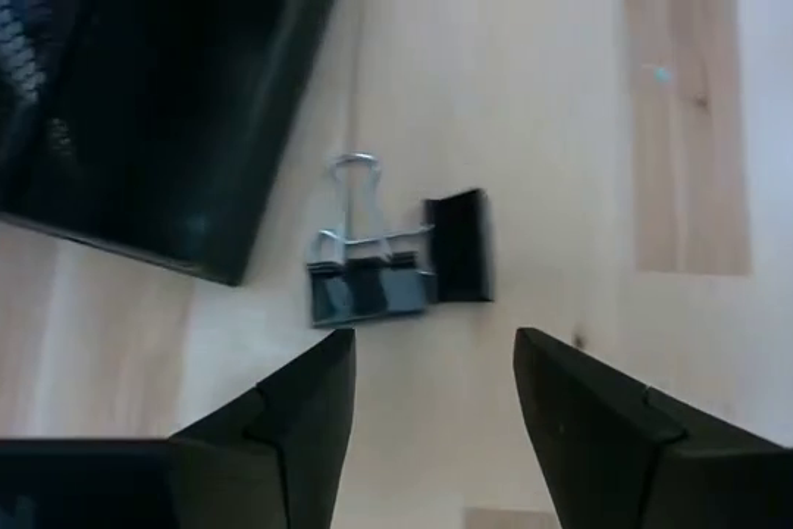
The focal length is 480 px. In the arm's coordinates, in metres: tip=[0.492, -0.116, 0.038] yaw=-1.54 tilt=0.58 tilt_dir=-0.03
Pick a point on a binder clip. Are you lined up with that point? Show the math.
Binder clip: at (378, 287)
Spot straight below the gripper: (425, 359)
Error right in the picture ≈ -0.014 m
Error up in the picture ≈ 0.021 m
Picture right, in the arm's axes = (cos(yaw), sin(yaw)) = (cos(-1.54), sin(-1.54)) = (0.031, -1.000)
Picture up, in the arm's axes = (-sin(yaw), cos(yaw)) = (1.000, 0.031)
Move = error right * picture right + error up * picture up = -0.014 * (0.031, -1.000) + 0.021 * (1.000, 0.031) = (0.021, 0.015) m
New position = tip + move = (0.492, -0.116) + (0.021, 0.015) = (0.513, -0.101) m
Distance to move = sqrt(0.021^2 + 0.015^2) = 0.026 m
Lined up (within 0.02 m)? 0.026 >= 0.02, so no
